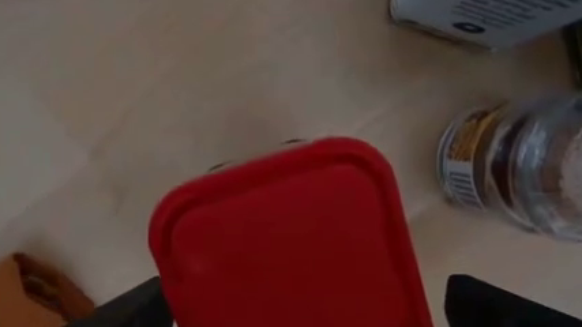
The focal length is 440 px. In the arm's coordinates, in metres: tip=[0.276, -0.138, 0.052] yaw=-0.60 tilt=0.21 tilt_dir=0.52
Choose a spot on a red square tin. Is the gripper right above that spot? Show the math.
Red square tin: pixel (297, 297)
Spot straight below the gripper: (312, 296)
Error right in the image: about -0.008 m
Error up in the image: about 0.009 m
Image right, in the arm's axes = (cos(yaw), sin(yaw)) = (cos(-0.60), sin(-0.60)) = (0.825, -0.565)
Image up, in the arm's axes = (-sin(yaw), cos(yaw)) = (0.565, 0.825)
Move = error right * image right + error up * image up = -0.008 * (0.825, -0.565) + 0.009 * (0.565, 0.825) = (-0.002, 0.012) m
Goal = tip + move = (0.276, -0.138) + (-0.002, 0.012) = (0.274, -0.126) m
Length of the move = sqrt((-0.002)^2 + 0.012^2) = 0.012 m
Lined up (within 0.02 m)? 0.012 < 0.02, so yes
